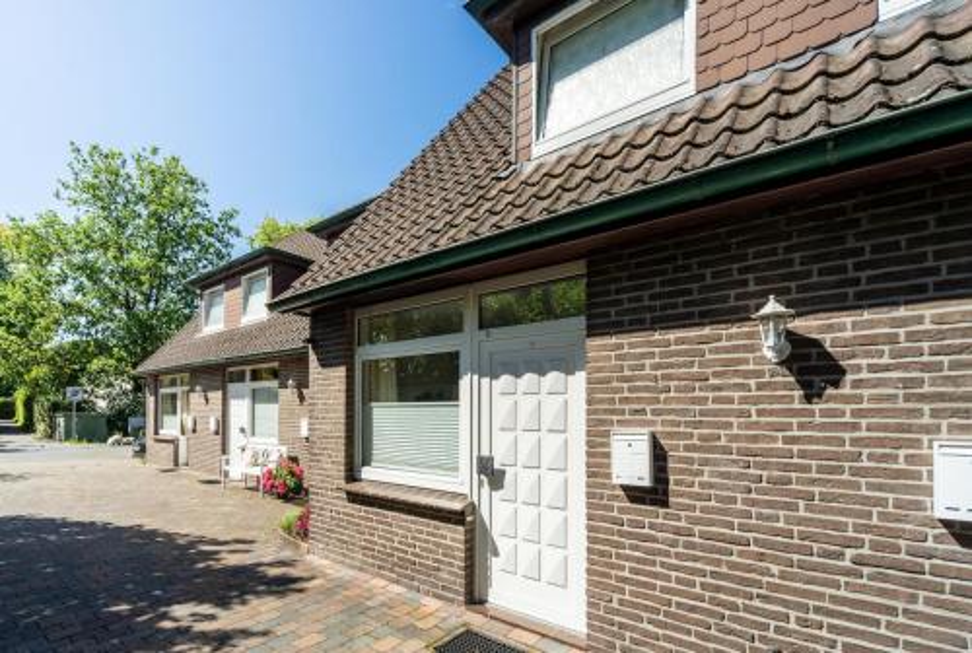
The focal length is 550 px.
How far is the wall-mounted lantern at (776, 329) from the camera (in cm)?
314.5
